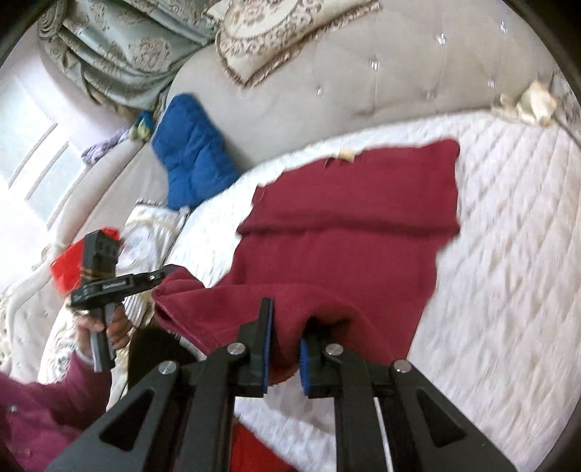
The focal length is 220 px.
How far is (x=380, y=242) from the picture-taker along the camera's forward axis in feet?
0.783

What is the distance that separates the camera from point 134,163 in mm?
925

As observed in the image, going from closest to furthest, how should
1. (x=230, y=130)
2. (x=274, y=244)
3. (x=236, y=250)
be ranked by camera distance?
(x=274, y=244), (x=236, y=250), (x=230, y=130)

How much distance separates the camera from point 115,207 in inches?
33.63

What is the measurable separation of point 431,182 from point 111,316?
46.6 centimetres

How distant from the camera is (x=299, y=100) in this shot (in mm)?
472

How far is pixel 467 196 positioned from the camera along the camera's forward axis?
0.187 meters

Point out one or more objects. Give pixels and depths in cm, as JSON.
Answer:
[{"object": "blue padded jacket", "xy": [192, 153], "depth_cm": 76.1}]

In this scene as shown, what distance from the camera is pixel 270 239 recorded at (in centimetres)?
38.2

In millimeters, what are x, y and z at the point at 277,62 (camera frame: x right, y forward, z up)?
(-9, 411, 461)

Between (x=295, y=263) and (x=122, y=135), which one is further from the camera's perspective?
(x=122, y=135)

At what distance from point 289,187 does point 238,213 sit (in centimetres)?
19.7

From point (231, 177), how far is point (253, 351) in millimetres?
764

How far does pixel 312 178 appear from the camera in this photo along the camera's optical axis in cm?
39.9

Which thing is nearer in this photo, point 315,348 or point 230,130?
point 315,348

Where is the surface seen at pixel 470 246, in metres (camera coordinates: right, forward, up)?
(0.187, 0.160, 0.001)

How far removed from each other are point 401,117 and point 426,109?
0.063m

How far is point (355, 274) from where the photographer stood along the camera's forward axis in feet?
0.778
